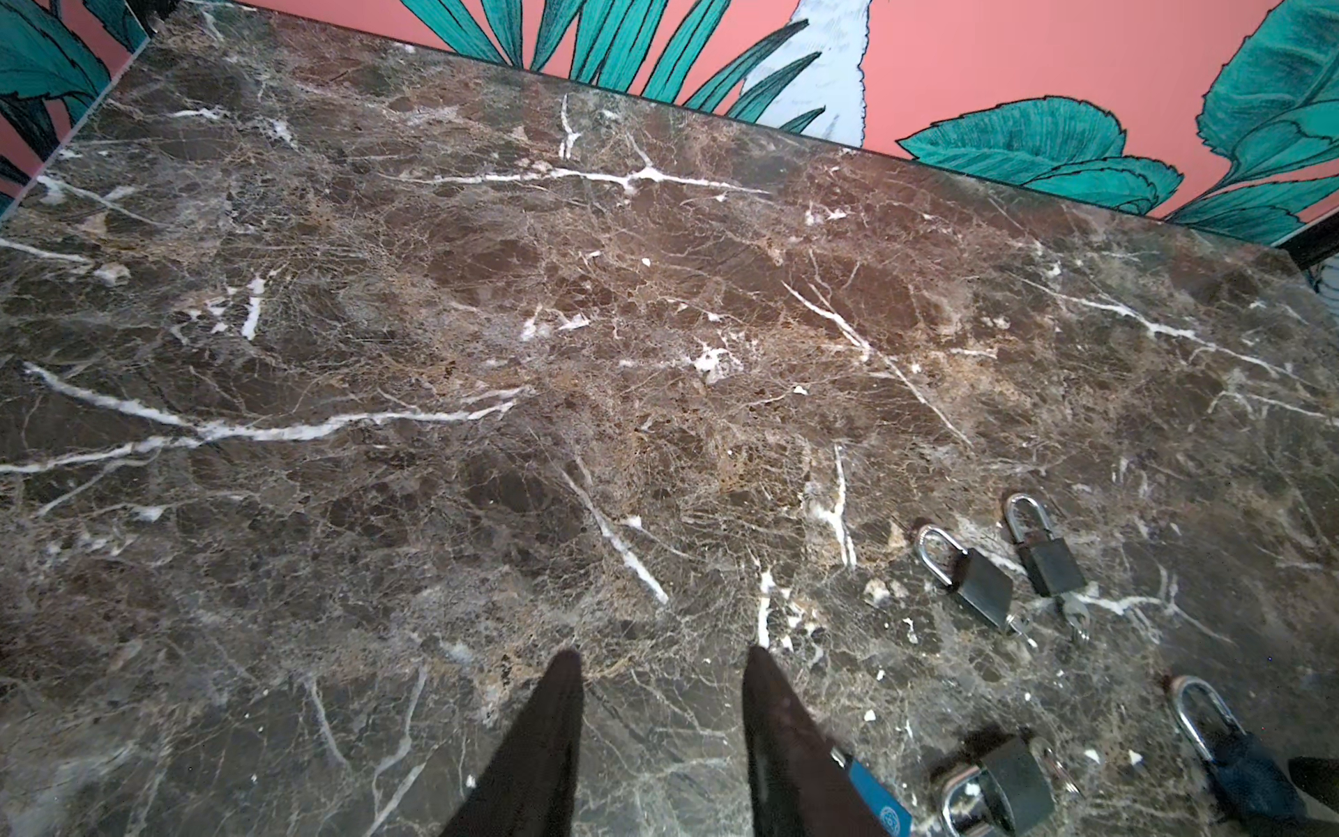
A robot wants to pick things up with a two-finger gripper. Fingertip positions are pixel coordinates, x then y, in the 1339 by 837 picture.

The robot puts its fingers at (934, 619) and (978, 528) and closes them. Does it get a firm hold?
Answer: Yes

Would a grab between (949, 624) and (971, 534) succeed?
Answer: Yes

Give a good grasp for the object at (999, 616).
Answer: [[942, 611], [976, 540]]

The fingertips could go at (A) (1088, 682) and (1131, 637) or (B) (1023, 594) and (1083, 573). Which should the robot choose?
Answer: B

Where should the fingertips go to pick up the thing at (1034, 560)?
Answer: [[1009, 575], [1087, 575]]

